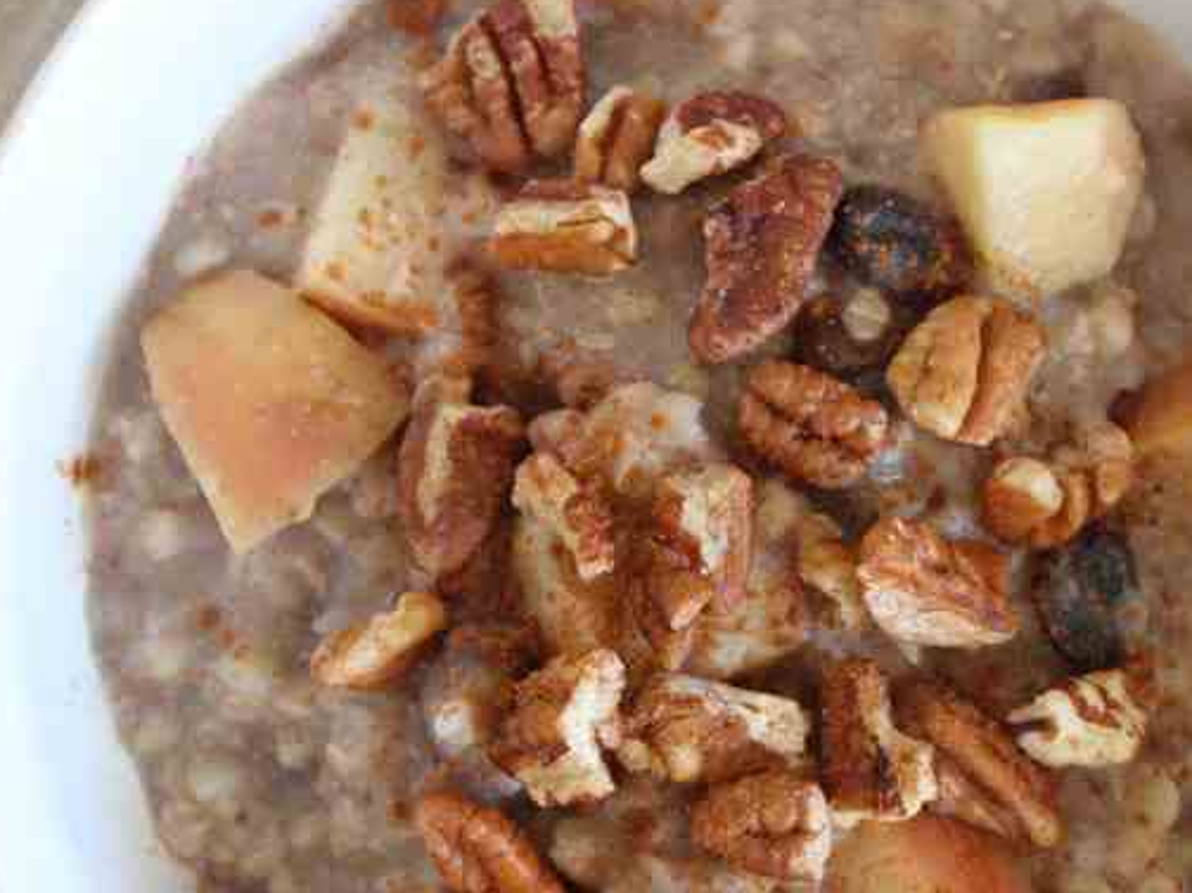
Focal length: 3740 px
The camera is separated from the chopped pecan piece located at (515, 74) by 33.3 cm.
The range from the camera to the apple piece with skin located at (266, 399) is 33.5 cm.
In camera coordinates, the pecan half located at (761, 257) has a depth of 32.5 cm.
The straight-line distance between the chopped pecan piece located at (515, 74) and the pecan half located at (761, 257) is 2.8 cm.
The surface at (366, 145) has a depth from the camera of 34.0 cm.
